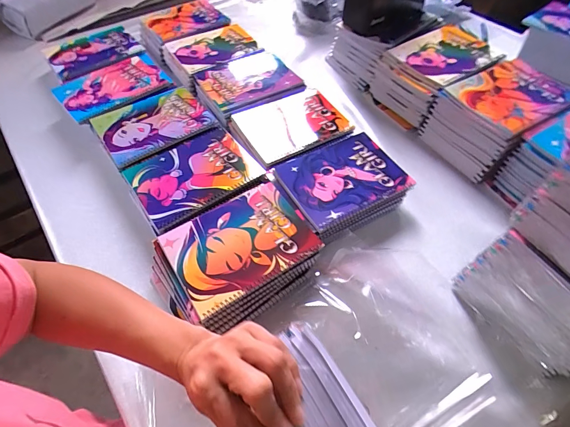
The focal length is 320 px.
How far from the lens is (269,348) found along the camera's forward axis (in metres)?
0.230

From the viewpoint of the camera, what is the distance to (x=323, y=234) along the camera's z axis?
49.8 cm

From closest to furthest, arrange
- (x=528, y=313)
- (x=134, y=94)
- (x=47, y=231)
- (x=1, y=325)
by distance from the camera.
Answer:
(x=1, y=325)
(x=528, y=313)
(x=47, y=231)
(x=134, y=94)

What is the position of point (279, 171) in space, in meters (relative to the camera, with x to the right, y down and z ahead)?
(-0.010, -0.073, 0.556)

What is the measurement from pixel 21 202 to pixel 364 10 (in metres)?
1.258

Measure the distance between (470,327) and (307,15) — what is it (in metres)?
0.829

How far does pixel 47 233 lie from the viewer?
1.811 feet

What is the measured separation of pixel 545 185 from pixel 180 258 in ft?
1.427

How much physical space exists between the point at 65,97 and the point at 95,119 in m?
0.106

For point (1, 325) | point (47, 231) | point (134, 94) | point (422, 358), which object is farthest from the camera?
point (134, 94)

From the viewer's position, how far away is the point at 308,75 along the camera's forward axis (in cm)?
83.9

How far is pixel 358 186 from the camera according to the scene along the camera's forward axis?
0.536 metres

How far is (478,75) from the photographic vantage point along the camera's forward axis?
1.981ft

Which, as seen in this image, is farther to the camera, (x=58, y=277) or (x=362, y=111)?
(x=362, y=111)

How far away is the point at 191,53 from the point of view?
73.7 cm

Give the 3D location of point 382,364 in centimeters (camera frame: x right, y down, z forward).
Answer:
(13.2, 20.3, 43.4)

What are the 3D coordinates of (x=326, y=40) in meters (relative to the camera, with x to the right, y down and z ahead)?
(0.105, -0.440, 0.818)

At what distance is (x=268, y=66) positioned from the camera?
2.455 feet

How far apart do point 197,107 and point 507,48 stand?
86.8 centimetres

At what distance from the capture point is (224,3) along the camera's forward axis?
1014 mm

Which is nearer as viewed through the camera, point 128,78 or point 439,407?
point 439,407

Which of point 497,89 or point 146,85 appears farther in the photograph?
point 146,85

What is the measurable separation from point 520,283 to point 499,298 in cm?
5.4
